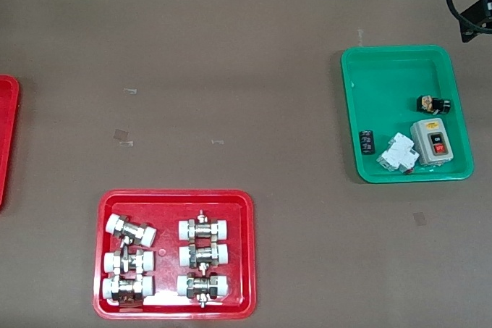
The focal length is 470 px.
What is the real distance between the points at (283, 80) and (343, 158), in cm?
23.6
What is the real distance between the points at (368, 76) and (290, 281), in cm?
52.5
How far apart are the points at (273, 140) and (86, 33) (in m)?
0.539
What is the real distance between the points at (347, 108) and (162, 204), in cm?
49.1
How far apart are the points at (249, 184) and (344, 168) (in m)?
0.220
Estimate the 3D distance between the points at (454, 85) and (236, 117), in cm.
52.2
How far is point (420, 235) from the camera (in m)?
1.035
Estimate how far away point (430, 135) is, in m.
1.052
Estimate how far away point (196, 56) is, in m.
1.180
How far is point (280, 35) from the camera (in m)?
1.198
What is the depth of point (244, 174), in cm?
108.2
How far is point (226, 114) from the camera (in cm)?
112.8
